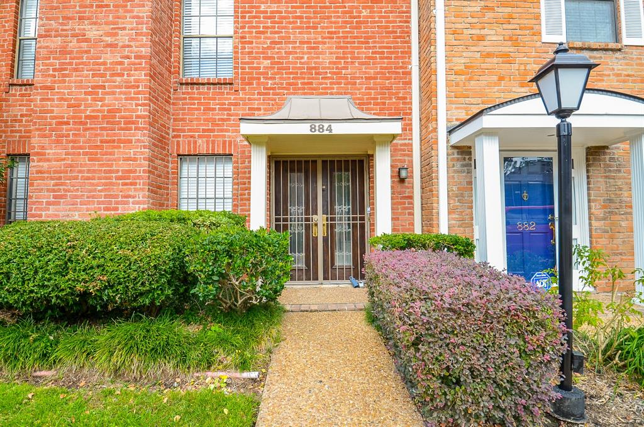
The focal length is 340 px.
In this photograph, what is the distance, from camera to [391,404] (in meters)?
2.56

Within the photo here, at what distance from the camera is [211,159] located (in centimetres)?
653

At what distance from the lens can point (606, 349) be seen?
303 centimetres

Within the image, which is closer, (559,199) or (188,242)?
(559,199)

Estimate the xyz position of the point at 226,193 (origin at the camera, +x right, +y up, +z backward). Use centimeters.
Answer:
(-185, 40, -650)

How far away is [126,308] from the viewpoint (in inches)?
145

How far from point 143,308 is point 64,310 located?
79cm

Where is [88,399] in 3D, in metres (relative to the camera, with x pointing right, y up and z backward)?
(-1.83, -1.45, -2.62)

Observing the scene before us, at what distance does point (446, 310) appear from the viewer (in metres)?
2.20

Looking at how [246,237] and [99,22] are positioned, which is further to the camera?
[99,22]

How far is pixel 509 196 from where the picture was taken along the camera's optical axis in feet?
19.2

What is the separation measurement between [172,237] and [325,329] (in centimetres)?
201

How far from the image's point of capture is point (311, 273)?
6484mm

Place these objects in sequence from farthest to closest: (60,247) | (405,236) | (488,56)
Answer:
(488,56) > (405,236) > (60,247)

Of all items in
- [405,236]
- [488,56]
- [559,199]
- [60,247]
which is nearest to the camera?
[559,199]

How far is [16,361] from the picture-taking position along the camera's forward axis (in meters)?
3.06

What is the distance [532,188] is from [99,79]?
307 inches

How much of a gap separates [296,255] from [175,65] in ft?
14.4

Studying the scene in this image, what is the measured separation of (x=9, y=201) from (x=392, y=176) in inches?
284

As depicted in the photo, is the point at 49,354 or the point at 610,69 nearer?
the point at 49,354

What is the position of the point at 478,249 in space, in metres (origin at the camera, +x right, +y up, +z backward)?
(2.47, -0.57, -5.28)

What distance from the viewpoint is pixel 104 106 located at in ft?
19.1

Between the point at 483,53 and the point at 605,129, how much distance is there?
2271mm
